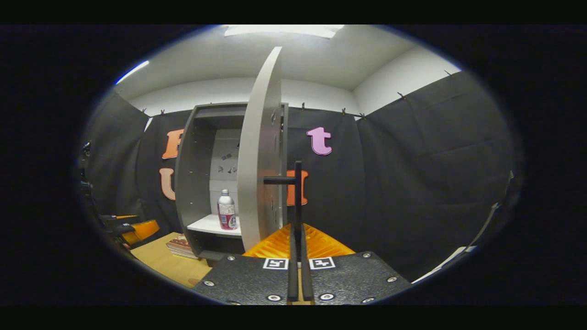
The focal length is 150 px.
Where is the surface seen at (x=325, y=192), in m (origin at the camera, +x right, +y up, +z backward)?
(0.255, -0.103, -1.041)

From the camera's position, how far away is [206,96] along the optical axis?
1.35m

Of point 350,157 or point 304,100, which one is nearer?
point 350,157

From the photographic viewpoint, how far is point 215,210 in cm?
78.9

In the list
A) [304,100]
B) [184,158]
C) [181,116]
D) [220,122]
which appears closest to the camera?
[184,158]

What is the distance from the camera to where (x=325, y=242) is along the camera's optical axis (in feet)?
0.32

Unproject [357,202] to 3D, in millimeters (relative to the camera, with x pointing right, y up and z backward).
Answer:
(503, -191, -1015)

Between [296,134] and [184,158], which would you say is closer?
[184,158]

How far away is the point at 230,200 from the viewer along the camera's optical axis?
57.2cm

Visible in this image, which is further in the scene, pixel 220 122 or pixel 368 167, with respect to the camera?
pixel 368 167

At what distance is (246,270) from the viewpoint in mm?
60

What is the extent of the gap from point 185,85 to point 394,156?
245.1 centimetres

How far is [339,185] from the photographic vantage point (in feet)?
3.41

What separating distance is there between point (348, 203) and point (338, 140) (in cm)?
54.3

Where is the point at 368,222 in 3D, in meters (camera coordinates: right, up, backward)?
(0.585, -0.360, -0.972)

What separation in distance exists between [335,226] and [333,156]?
1.918 feet

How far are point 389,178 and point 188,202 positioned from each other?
3.716 feet

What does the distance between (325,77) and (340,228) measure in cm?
201.1

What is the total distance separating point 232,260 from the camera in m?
0.07

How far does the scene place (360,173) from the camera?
3.378ft

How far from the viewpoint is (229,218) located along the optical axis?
56.6 cm

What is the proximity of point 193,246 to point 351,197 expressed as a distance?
41.09 inches

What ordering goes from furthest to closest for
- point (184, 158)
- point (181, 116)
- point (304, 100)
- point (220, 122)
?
point (304, 100) > point (181, 116) > point (220, 122) > point (184, 158)
